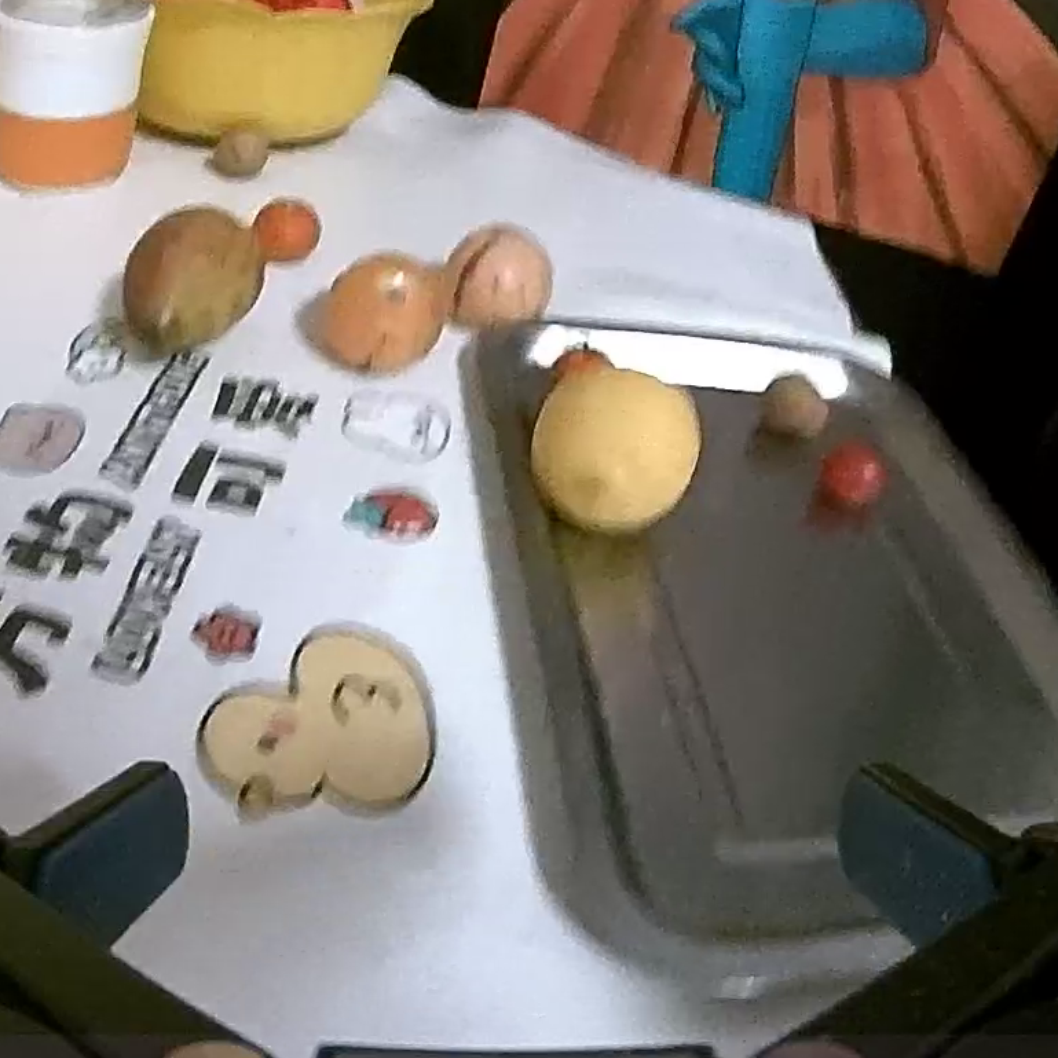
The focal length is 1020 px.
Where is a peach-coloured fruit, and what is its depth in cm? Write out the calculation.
Pixel: (501, 277)
Edges: (493, 226), (505, 326)
Size in pixels = √((505 − 493)² + (326 − 226)²) = 101 px
Actual size ≈ 4.5 cm
Distance = focal length × actual size / size in pixels = 1020 × 4.5 / 101 = 45.4 cm
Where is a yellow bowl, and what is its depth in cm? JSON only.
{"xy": [274, 68], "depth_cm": 50.5}
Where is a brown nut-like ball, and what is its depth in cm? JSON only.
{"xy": [790, 405], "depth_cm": 41.5}
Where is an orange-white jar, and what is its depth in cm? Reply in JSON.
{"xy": [68, 88], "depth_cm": 43.0}
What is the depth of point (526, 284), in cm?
43.4
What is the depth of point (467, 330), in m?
0.445
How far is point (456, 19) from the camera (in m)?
0.871
